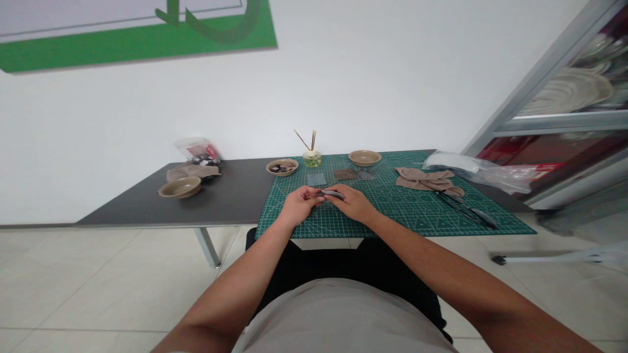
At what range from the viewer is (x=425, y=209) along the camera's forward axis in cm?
38.0

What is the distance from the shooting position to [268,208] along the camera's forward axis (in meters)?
0.42

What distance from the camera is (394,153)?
2.055ft

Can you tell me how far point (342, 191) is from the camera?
343mm

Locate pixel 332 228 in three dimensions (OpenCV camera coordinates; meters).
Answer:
(0.050, 0.160, 0.359)

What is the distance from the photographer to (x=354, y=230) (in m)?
0.35

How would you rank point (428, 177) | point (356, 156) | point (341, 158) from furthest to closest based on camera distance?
point (341, 158), point (356, 156), point (428, 177)

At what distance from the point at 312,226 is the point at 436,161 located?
49.1 centimetres

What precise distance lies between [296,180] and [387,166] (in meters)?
0.33

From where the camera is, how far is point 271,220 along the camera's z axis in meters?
0.39

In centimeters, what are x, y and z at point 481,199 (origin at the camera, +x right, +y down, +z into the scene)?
(43.9, 7.5, 39.4)

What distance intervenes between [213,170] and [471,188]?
84.4 centimetres

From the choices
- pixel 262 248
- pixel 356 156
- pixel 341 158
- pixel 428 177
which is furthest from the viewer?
pixel 341 158

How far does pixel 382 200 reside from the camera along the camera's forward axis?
41.3 cm

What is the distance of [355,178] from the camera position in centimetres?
50.5

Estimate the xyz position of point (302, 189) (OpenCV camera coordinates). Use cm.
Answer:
(-2.1, 3.9, 36.7)

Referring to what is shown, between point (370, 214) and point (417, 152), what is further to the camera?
point (417, 152)

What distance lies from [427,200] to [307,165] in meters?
0.40

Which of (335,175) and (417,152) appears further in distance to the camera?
(417,152)

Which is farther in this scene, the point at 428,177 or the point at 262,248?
the point at 428,177

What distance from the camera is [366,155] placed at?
56.3cm

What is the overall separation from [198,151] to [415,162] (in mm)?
878

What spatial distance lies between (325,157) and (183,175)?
0.54 meters
